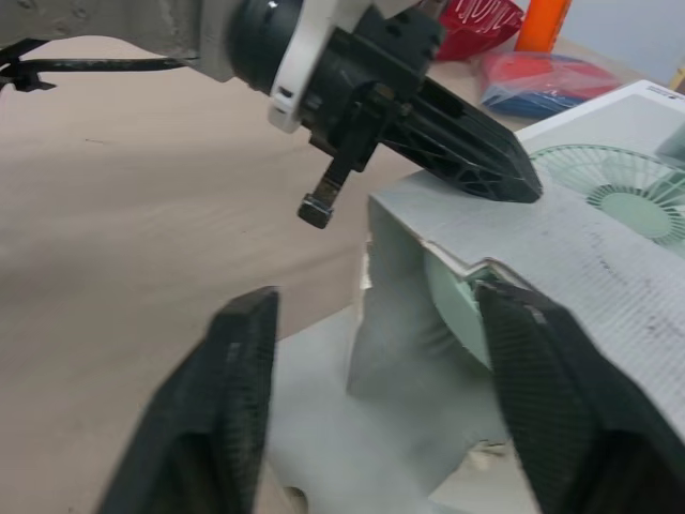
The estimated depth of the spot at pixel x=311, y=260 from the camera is 0.262 m.
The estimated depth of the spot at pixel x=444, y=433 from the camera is 0.194 m.
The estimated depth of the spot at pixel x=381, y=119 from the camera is 0.159 m.
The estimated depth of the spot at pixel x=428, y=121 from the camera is 0.165 m.
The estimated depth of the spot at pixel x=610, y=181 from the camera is 0.194 m.
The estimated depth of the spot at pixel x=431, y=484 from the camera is 0.178 m.
